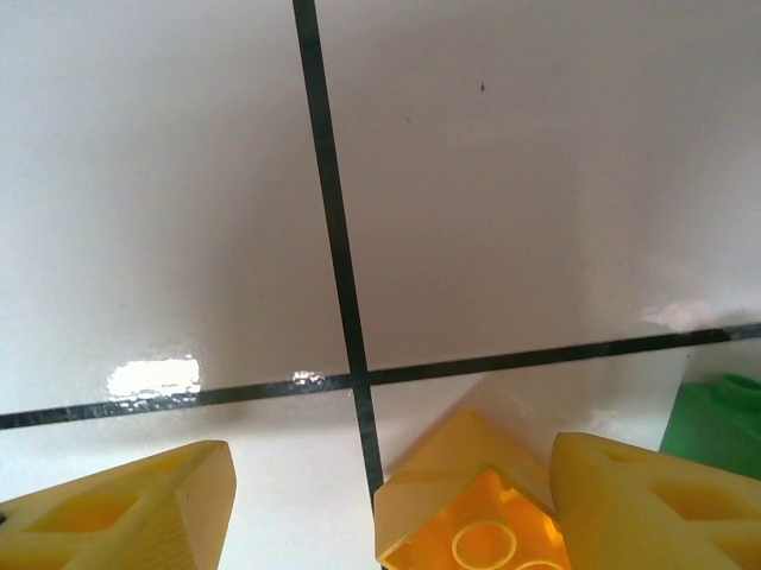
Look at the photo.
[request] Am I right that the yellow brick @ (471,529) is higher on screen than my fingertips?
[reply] No.
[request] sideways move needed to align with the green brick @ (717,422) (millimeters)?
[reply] Right 69 millimeters.
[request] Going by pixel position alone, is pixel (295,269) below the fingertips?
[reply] No.
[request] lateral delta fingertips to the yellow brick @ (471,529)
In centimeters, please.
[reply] Right 1.6 centimeters.
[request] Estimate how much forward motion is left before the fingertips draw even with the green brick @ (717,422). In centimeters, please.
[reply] 0.8 centimeters.
